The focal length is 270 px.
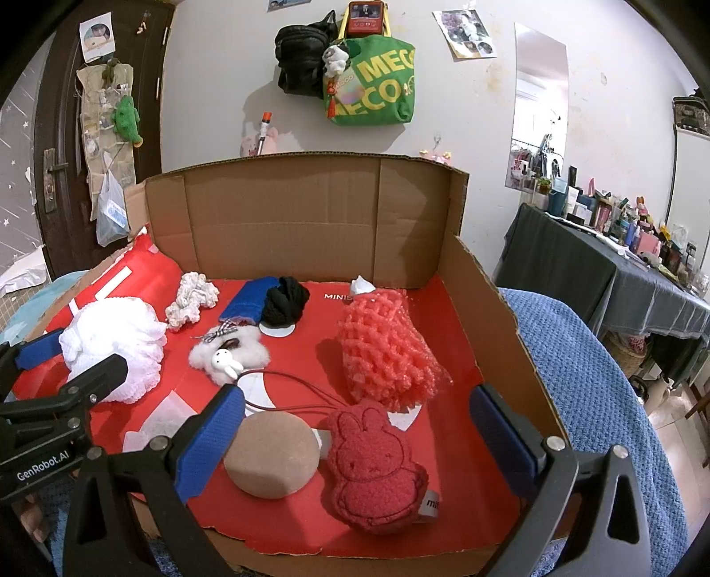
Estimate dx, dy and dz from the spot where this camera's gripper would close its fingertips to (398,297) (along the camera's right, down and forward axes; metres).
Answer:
(0.026, -0.043, 0.042)

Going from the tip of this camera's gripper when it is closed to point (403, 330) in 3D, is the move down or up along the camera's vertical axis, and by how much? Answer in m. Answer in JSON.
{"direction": "up", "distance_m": 0.024}

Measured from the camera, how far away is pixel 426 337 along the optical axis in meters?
0.22

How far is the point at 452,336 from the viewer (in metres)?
0.20

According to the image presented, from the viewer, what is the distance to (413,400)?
0.15 m

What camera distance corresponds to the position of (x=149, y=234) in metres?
0.25

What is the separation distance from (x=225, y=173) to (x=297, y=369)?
20.6 cm

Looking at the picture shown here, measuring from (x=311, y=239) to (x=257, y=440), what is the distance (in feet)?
0.65

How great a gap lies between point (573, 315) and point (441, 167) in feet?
0.85

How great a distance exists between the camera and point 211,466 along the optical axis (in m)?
0.07

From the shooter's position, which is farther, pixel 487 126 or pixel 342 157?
pixel 487 126

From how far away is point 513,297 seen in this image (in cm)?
30.5

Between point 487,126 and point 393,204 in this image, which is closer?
point 393,204

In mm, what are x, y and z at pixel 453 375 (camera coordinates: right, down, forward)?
(68, 47, 176)

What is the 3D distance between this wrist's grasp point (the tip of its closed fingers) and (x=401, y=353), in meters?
0.03

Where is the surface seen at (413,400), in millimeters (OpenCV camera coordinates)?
(34, 54, 150)

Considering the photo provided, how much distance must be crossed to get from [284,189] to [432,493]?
0.874 feet

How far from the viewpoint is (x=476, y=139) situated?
0.89 meters

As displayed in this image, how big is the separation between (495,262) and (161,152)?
185.5 cm

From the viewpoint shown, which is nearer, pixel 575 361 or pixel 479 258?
pixel 575 361

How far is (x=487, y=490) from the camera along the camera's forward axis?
0.350 ft

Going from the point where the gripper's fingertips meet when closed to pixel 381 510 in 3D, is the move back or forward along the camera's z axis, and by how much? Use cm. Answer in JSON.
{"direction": "back", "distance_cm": 3.8}

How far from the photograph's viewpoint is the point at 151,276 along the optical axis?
0.817 feet

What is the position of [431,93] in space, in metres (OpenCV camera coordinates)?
(0.307, -0.861, 0.810)

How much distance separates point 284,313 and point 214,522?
16.5cm

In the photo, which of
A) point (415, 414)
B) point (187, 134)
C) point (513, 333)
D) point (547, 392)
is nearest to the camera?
point (547, 392)

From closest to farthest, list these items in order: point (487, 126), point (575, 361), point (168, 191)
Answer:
point (575, 361), point (168, 191), point (487, 126)
